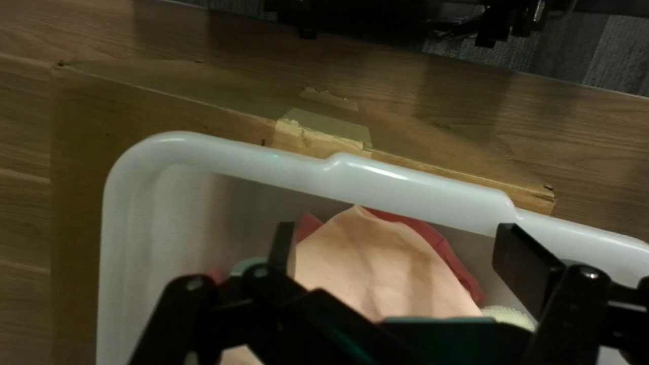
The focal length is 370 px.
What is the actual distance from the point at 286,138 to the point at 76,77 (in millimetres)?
144

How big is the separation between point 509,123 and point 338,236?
1.223 ft

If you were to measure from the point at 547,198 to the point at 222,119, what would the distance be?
231 millimetres

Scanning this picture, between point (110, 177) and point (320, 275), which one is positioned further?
point (320, 275)

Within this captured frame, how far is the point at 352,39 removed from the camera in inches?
19.34

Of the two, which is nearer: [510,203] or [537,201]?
[510,203]

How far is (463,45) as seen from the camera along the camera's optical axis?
1.659 ft

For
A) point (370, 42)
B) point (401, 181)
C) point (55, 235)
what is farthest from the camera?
point (370, 42)

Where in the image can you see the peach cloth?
[375, 263]

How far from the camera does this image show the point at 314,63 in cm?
50.0

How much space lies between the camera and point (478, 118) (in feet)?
1.67

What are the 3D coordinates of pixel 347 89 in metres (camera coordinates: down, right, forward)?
(-0.129, 0.029, 0.507)

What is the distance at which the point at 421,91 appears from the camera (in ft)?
1.65

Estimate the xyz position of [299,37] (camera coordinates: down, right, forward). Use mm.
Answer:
(-196, -35, 493)

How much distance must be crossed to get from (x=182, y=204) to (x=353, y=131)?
13.7 centimetres

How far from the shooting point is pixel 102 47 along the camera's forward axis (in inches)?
19.92

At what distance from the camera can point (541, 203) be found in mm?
261

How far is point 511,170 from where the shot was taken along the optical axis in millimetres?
312
